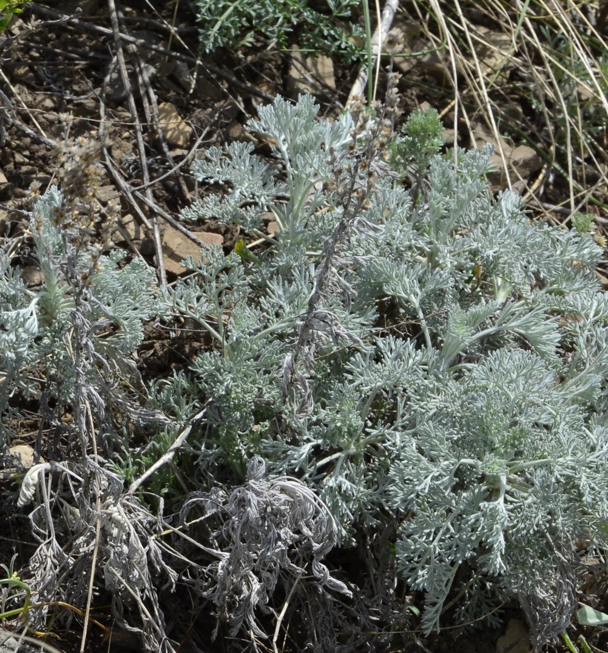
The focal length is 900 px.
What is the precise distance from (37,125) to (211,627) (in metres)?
1.76

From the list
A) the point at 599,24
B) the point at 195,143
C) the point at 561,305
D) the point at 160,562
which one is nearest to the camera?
the point at 160,562

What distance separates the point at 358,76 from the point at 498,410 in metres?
1.75

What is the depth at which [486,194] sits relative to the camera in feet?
8.79

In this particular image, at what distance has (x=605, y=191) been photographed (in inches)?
140

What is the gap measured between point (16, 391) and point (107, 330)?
294mm

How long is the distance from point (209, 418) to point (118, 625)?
554 millimetres

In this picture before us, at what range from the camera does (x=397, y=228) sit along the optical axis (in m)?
2.48

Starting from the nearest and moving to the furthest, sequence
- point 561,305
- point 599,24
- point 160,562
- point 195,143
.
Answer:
1. point 160,562
2. point 561,305
3. point 195,143
4. point 599,24

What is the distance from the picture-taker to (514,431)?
213 cm

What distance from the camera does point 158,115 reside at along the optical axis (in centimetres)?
323

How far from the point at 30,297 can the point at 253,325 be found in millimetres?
564

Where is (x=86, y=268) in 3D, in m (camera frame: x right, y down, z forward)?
(-0.50, -0.13, 2.08)

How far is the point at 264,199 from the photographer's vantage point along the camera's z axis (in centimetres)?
250

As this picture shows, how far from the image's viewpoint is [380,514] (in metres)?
2.39

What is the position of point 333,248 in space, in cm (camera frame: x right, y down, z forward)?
(7, -18, 209)

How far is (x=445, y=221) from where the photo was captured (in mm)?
2550

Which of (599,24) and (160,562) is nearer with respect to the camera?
(160,562)

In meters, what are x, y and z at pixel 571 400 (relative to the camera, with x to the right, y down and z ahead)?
(0.69, 0.19, 2.35)

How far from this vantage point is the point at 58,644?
2194 mm

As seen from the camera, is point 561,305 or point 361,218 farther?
point 561,305

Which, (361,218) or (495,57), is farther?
(495,57)

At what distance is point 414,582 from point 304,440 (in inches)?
17.0
